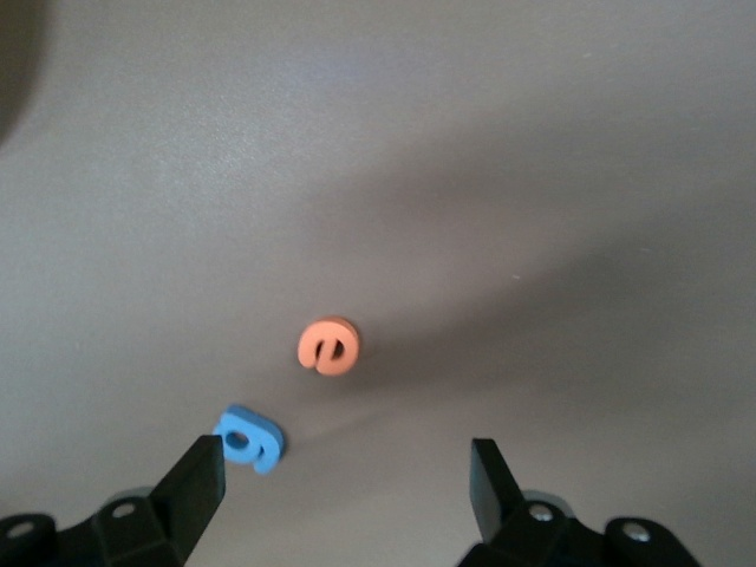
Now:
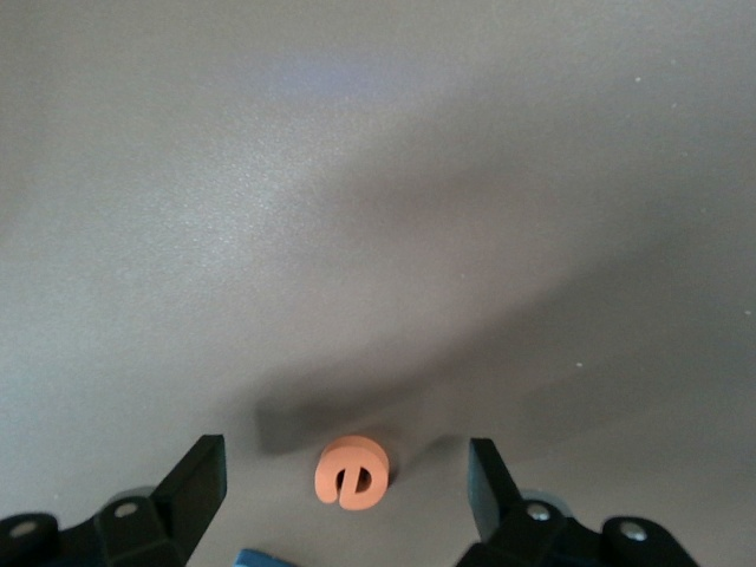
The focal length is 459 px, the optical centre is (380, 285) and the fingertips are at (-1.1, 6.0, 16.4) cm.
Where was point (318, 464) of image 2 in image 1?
[301, 335]
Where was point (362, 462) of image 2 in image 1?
[337, 335]
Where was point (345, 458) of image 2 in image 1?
[324, 331]
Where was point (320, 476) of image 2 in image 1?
[303, 344]
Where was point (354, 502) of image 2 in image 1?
[329, 368]
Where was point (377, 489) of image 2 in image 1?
[349, 359]
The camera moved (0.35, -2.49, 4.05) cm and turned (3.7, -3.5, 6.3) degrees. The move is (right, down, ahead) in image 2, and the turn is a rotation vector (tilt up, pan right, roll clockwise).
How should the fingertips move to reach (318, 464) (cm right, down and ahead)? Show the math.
Same point in image 1: (301, 335)
Lens distortion: small
Without the rotation = (301, 335) rotated by (-3.7, 3.5, -6.3) degrees = (337, 372)
Shift in y = 372 - 464 = -92 px
Pixels from centre = 372 - 285 = 87 px
Depth = (focal length × move down - pixels from centre × move ahead) / shift = (459 × (-2.49) - 87 × 4.05) / (-92) = (-1142.91 - 352.35) / (-92) = -1495.26 / (-92) = 16.3 cm
Right of the camera = (x - centre x) × depth / focal length = (318 - 380) × 16.3 / 459 = -2.2 cm
Down from the camera = (y - centre y) × depth / focal length = (464 - 285) × 16.3 / 459 = 6.4 cm
Offset = (right, down, depth) - fingertips = (-2.2, 6.4, 16.3) - (-1.1, 6.0, 16.4) = (-1.1, 0.4, -0.1) cm
Between the fingers? yes
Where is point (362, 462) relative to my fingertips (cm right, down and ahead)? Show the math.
Same point in image 1: (337, 335)
Lens distortion: small
Without the rotation = (337, 335) rotated by (-3.7, 3.5, -6.3) degrees = (372, 368)
Shift in y = 368 - 462 = -94 px
Pixels from centre = 368 - 285 = 83 px
Depth = (focal length × move down - pixels from centre × move ahead) / shift = (459 × (-2.49) - 83 × 4.05) / (-94) = (-1142.91 - 336.15) / (-94) = -1479.06 / (-94) = 15.7 cm
Right of the camera = (x - centre x) × depth / focal length = (362 - 380) × 15.7 / 459 = -0.6 cm
Down from the camera = (y - centre y) × depth / focal length = (462 - 285) × 15.7 / 459 = 6.1 cm
Offset = (right, down, depth) - fingertips = (-0.6, 6.1, 15.7) - (-1.1, 6.0, 16.4) = (0.5, 0.1, -0.7) cm
Between the fingers? yes
